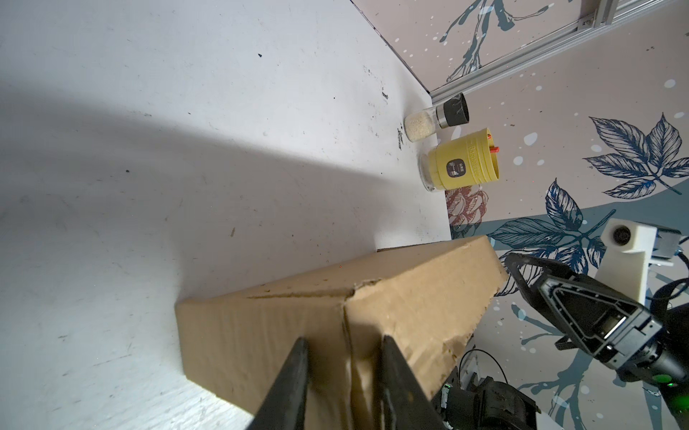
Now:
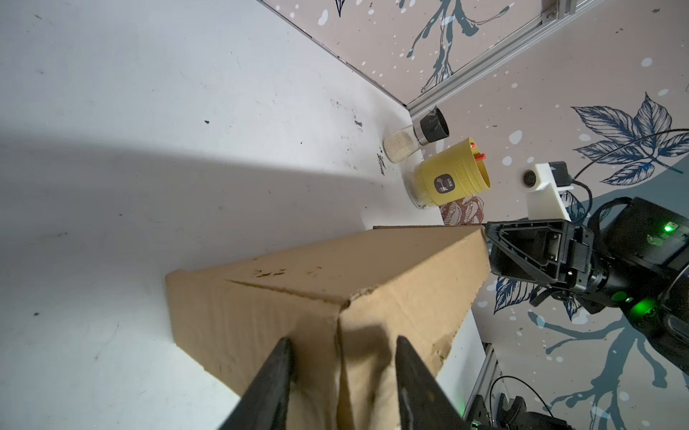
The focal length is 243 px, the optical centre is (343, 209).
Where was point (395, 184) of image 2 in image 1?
[410, 162]
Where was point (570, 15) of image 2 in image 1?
[606, 25]
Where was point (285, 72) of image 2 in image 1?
[327, 29]
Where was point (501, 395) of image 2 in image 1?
[473, 373]
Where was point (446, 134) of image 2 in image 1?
[466, 120]
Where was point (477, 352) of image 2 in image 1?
hidden
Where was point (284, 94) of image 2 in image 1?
[324, 49]
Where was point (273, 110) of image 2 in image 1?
[314, 61]
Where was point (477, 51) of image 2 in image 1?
[508, 47]
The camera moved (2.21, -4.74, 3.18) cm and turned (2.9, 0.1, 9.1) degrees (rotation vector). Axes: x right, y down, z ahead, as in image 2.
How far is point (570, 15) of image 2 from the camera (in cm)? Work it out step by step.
Same point in image 1: (606, 25)
Lens distortion: small, but non-square pixels can throw off triangulation
Depth by eye ≈ 57.2 cm
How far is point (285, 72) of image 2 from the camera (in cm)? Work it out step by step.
Same point in image 1: (327, 29)
Lens distortion: small, but non-square pixels can throw off triangulation
Depth by eye ≈ 37.1 cm
